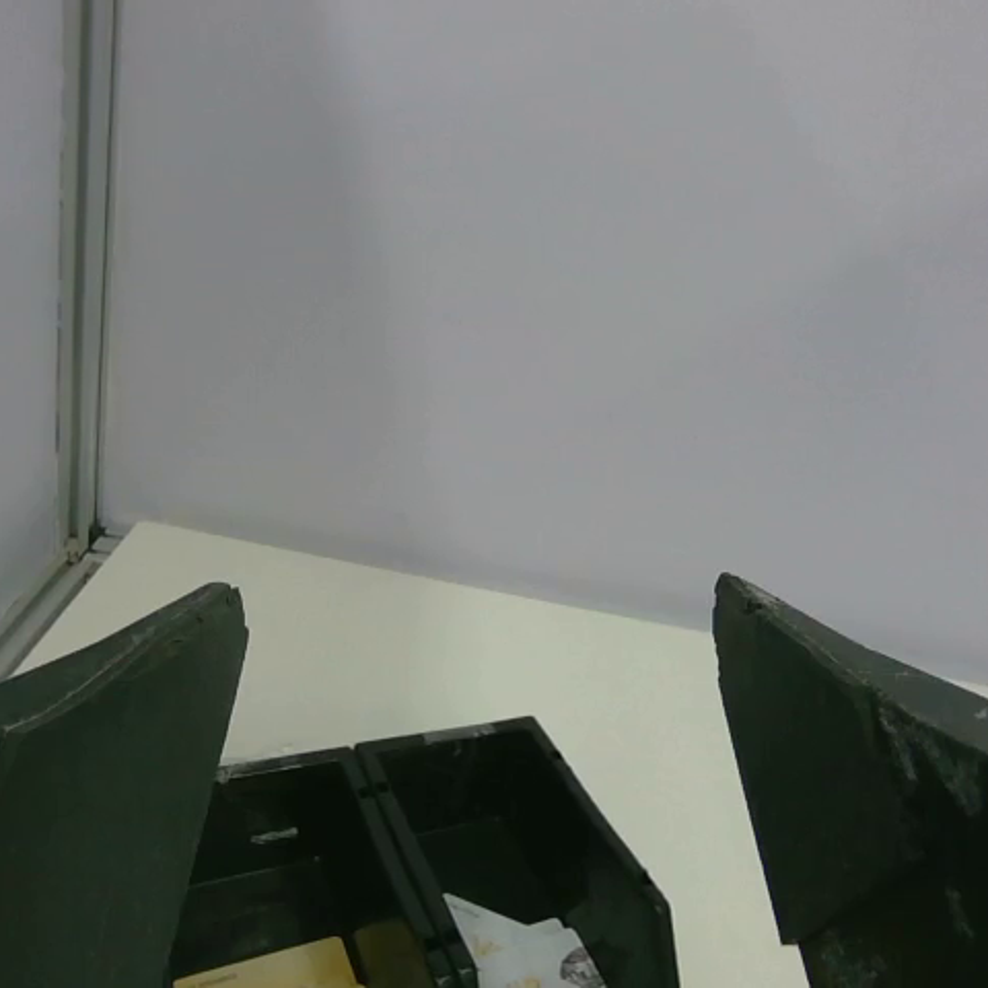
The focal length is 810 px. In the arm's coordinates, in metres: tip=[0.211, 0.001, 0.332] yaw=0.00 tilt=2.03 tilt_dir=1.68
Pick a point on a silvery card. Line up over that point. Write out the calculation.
Silvery card: pixel (521, 949)
Going straight down, the gripper lands: below the picture
Error right in the picture ~ 0.092 m
Error up in the picture ~ 0.174 m
Picture right, in the arm's axes = (cos(yaw), sin(yaw)) = (cos(0.00), sin(0.00)) = (1.000, 0.000)
Picture up, in the arm's axes = (-sin(yaw), cos(yaw)) = (0.000, 1.000)
Move = error right * picture right + error up * picture up = 0.092 * (1.000, 0.000) + 0.174 * (0.000, 1.000) = (0.092, 0.174) m
New position = tip + move = (0.211, 0.001) + (0.092, 0.174) = (0.303, 0.175) m
Distance to move = sqrt(0.092**2 + 0.174**2) = 0.197 m
Lined up already (within 0.02 m)? 0.197 >= 0.02, so no
